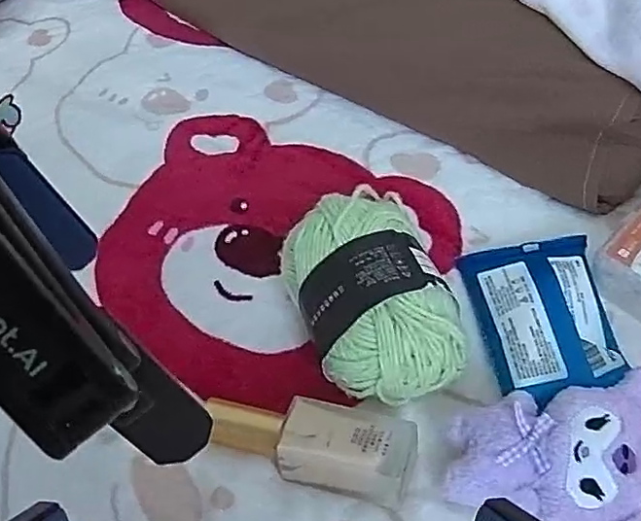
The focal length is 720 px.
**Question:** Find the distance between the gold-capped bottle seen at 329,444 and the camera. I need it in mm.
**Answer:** 335 millimetres

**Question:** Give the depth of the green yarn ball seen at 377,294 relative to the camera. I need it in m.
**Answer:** 0.347 metres

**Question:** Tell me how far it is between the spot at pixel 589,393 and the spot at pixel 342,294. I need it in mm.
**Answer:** 131 millimetres

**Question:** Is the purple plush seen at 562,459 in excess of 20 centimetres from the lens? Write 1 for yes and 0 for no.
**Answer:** 1

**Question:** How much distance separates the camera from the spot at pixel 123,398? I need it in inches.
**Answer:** 4.9 inches

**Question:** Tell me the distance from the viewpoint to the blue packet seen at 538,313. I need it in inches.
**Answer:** 15.2 inches

